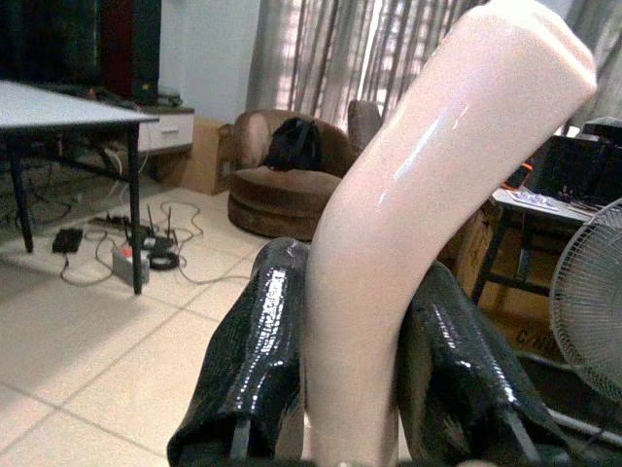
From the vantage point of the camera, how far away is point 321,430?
0.078 m

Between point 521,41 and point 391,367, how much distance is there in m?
0.059

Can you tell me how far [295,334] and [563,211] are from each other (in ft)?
3.528

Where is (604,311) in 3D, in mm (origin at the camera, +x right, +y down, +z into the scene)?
(549, 155, 736)

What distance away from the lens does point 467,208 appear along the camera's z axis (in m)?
0.068

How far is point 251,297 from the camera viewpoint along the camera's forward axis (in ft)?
0.222

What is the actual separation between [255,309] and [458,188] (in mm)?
39

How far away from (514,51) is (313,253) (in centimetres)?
4.7

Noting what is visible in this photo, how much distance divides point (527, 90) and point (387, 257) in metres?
0.034

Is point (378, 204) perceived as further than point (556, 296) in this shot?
No

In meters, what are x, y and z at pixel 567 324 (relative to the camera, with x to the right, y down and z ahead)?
(0.493, 0.184, 0.758)

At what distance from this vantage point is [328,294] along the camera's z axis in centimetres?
6.9

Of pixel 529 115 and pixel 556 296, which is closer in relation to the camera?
pixel 529 115

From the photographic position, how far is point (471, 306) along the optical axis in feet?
0.231

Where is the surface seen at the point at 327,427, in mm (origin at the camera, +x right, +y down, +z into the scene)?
(3, 39, 77)

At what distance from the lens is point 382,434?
77mm

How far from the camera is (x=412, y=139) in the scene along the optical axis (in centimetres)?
6.6

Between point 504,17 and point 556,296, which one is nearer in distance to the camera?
point 504,17

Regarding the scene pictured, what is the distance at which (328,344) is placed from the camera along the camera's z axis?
0.233 feet

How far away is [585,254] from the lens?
74.0 cm
